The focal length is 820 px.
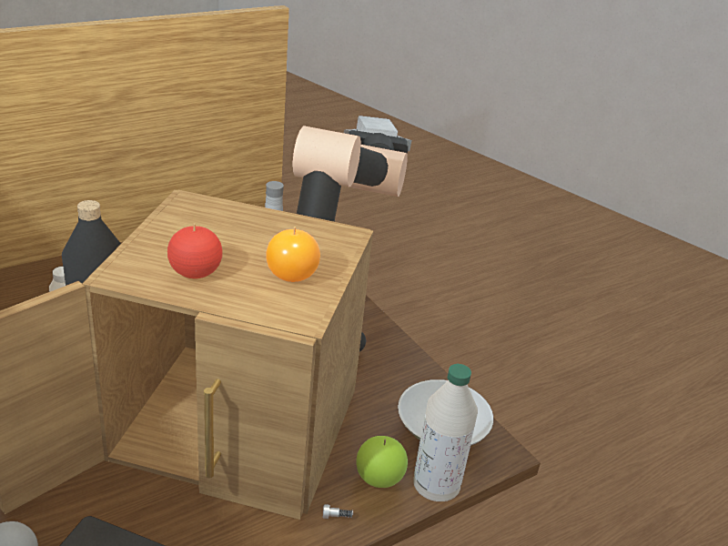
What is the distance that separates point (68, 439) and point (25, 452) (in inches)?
2.36

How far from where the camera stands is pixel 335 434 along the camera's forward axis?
4.051 ft

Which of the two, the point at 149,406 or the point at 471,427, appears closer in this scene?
the point at 471,427

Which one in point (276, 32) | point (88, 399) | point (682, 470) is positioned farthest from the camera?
point (682, 470)

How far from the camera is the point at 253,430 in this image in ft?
3.44

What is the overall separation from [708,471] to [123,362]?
189.1 cm

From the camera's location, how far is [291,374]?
981mm

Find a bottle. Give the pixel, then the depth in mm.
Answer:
(446,437), 1100 mm

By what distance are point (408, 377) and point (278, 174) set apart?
61.3 centimetres

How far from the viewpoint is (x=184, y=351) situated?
4.511ft

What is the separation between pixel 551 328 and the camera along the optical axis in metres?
2.92

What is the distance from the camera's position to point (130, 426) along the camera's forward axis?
1.22 metres

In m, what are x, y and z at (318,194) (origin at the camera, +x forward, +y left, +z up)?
(1.345, 0.074, 0.129)

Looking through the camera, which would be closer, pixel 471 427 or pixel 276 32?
pixel 471 427

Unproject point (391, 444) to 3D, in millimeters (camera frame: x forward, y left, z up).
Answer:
(1161, -39, -243)

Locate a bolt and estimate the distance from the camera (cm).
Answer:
(336, 512), 111.8 cm

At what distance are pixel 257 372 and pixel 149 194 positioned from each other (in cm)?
75.8

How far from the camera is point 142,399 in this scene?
1248mm

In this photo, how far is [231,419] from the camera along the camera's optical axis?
1.04 metres
